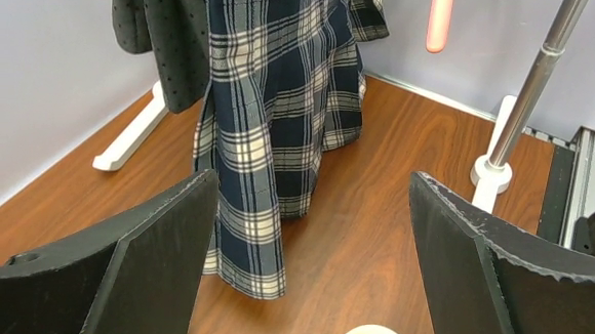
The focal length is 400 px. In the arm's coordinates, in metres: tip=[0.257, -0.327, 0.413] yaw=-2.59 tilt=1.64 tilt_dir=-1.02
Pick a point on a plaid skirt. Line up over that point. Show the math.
Plaid skirt: pixel (277, 91)
Where the gripper would land: below the image
Error right in the image ≈ -0.049 m
Error up in the image ≈ 0.228 m
Image right, in the arm's axes = (cos(yaw), sin(yaw)) = (cos(-2.59), sin(-2.59)) = (-0.852, -0.524)
Image up, in the arm's axes = (-sin(yaw), cos(yaw)) = (0.524, -0.852)
Move = error right × image right + error up × image up = -0.049 × (-0.852, -0.524) + 0.228 × (0.524, -0.852) = (0.161, -0.169) m
New position = tip + move = (0.257, -0.327) + (0.161, -0.169) = (0.418, -0.496) m
Length of the move = √(0.161² + (-0.169)²) = 0.233 m
Lined up to begin with (within 0.02 m)? 0.233 ≥ 0.02, so no
